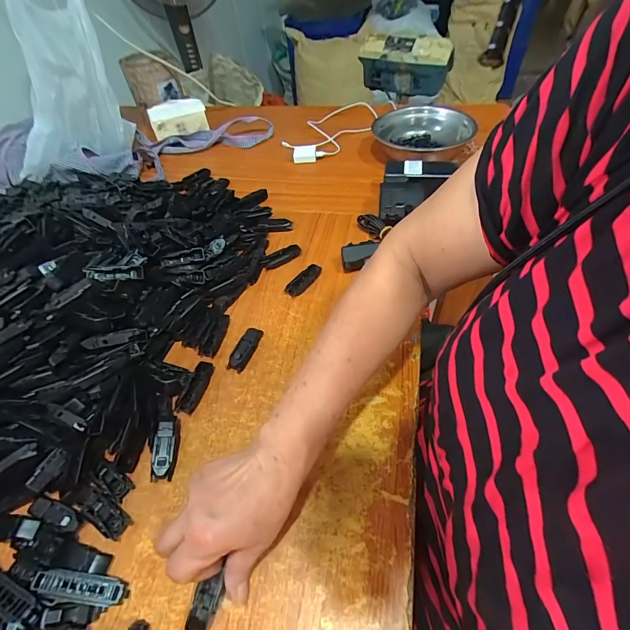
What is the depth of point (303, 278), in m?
0.53
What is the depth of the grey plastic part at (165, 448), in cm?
38.3
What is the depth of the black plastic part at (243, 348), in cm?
46.3
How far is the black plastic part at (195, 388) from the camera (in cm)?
42.8
